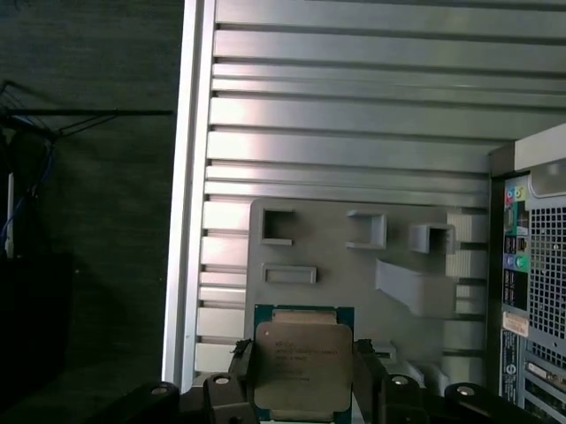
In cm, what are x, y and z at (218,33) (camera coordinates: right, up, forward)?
(-7.2, 21.2, 40.4)

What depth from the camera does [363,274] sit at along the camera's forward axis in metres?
0.385

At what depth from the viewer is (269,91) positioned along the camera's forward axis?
1.313ft

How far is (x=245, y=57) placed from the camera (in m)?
0.403

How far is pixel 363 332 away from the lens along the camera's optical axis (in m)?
0.383

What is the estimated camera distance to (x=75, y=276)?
1.223 m

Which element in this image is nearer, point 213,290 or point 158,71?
point 213,290

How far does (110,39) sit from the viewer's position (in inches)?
50.47

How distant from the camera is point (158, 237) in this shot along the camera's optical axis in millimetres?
1227

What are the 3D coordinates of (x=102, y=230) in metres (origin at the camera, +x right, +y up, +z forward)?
(-0.632, -0.051, 1.232)

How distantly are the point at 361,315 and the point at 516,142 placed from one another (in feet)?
0.766

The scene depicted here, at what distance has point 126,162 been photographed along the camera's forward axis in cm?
124.4

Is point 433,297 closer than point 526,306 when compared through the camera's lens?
Yes

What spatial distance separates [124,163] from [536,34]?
120.1 cm

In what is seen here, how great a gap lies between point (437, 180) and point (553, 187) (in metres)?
0.109

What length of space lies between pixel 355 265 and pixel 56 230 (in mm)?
1223

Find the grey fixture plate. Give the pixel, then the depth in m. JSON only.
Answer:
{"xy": [354, 266], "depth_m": 0.385}

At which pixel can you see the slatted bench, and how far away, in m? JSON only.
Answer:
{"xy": [354, 116], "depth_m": 0.397}

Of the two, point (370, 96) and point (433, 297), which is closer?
point (433, 297)
